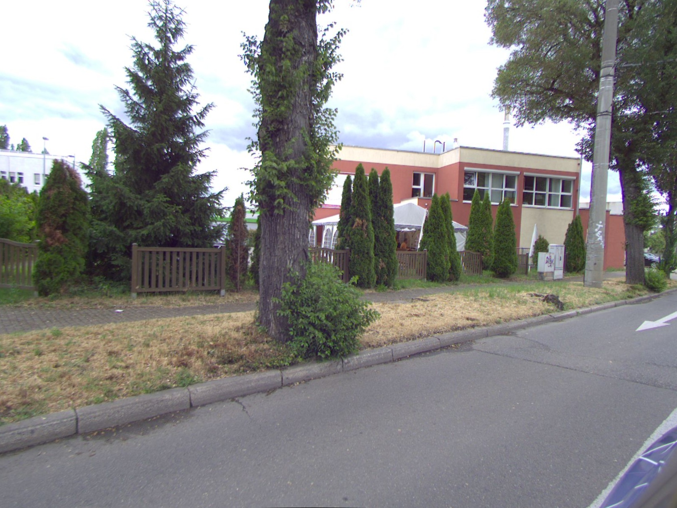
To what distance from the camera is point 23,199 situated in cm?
989

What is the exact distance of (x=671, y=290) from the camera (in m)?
18.3

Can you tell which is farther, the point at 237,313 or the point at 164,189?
the point at 164,189

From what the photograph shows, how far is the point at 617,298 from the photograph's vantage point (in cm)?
1358

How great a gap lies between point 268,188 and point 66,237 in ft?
17.8

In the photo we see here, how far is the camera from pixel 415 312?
815 cm

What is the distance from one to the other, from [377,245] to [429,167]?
16469 mm

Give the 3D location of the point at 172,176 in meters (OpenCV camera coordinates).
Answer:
(-3.89, -1.74, 9.63)

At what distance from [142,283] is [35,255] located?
6.68 feet

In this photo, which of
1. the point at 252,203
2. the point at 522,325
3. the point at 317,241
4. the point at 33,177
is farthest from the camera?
the point at 33,177

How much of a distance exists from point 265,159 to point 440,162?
958 inches

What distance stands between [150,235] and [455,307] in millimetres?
6845

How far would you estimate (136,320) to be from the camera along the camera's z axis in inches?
239

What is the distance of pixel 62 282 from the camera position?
8.01 metres

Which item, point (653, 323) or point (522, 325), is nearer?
point (522, 325)

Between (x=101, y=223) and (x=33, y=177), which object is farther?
(x=33, y=177)

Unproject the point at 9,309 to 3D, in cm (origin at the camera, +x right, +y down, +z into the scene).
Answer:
(-575, 93, 704)

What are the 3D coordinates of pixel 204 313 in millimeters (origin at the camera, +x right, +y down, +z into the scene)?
(-2165, 915, 6683)

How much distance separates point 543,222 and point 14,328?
27696mm

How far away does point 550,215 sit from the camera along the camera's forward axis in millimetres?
27135

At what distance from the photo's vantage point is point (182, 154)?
10.4 m

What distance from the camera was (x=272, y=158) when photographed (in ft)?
16.3

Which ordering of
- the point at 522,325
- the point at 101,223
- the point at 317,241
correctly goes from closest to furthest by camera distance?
the point at 522,325 → the point at 101,223 → the point at 317,241
